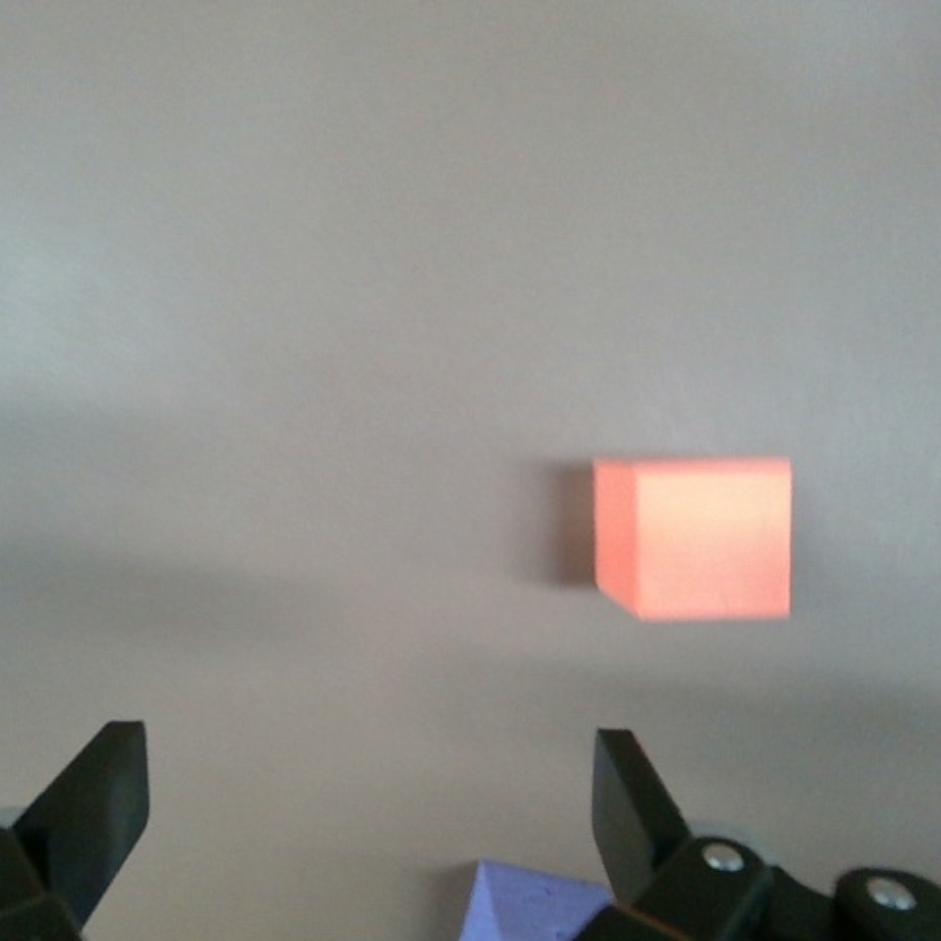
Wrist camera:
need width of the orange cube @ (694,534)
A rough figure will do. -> About 3 inches
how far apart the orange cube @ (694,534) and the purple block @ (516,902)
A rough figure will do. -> About 7 inches
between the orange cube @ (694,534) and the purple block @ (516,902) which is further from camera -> The purple block
